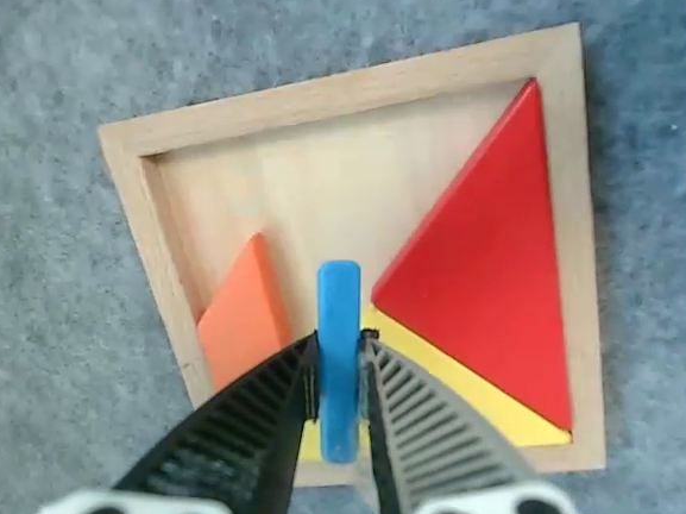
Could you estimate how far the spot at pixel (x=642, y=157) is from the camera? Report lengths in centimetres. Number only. 13.1
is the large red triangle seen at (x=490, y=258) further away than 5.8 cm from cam Yes.
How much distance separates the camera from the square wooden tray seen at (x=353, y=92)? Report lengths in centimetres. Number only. 13.0
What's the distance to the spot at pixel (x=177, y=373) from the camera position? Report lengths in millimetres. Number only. 177
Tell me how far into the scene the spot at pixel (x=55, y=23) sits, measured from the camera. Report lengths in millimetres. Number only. 145
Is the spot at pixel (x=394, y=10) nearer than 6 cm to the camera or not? No.
